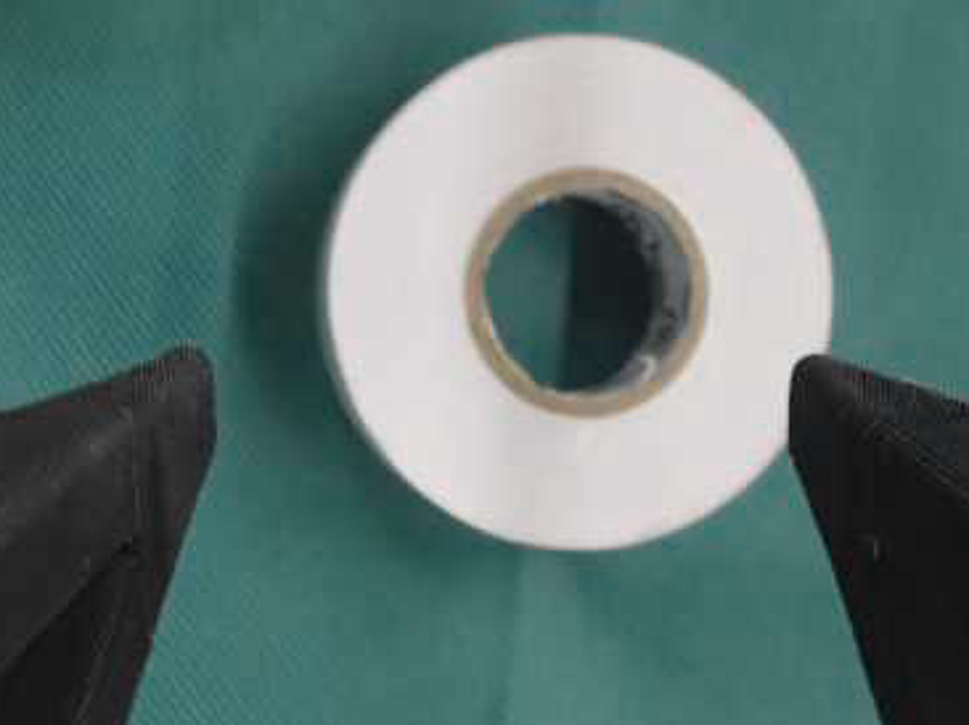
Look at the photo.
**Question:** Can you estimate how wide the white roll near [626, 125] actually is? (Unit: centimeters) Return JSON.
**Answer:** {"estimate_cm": 7.5}

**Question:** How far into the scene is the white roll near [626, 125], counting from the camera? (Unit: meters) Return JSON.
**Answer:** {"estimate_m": 0.246}

